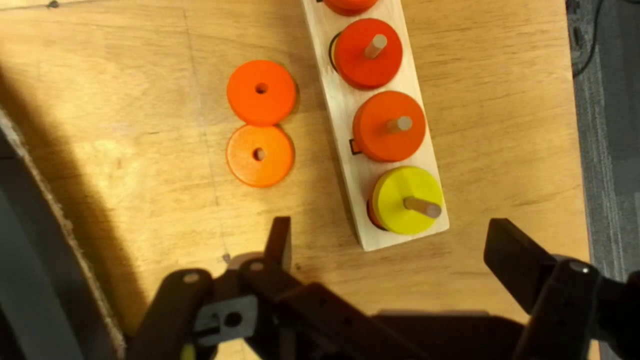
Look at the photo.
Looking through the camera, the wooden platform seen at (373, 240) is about 8 in away.
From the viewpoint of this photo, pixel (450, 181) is 9 in away.
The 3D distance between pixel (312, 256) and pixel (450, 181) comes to 4 in.
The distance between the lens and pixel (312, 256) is 9 in.
